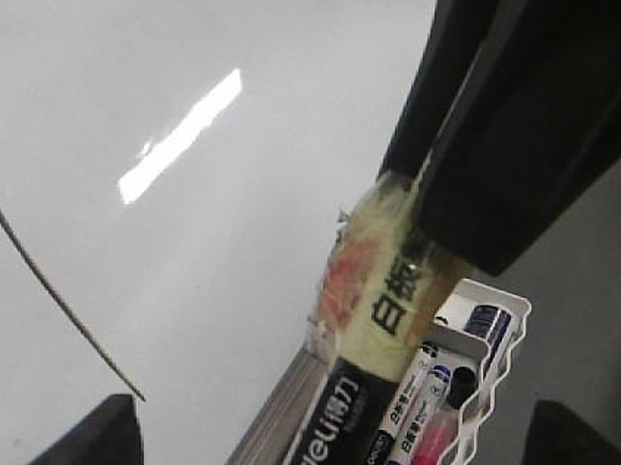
How far back from the lens is the point at [386, 332] (metres)?
Answer:
0.15 m
What's the camera depth reading for the point at [99, 220] (metres)?
Answer:
0.27 m
Of the point at [586, 291] and the point at [188, 324], which has the smaller depth?
Answer:
The point at [188, 324]
Depth estimate for the point at [107, 404], please. In metres, please.
Answer:
0.12 m
Please tell me the depth of the point at [253, 264] as seen from the camera. In metres, please.
Answer:
0.31 m
Depth reading at the point at [256, 38] (metres)?
Answer:
0.34 m
Distance of the point at [253, 264] relative to the point at [188, 324] (metres)?
Answer:
0.04 m
The point at [256, 38] to the point at [386, 332], how far (metres)?
Answer:
0.22 m
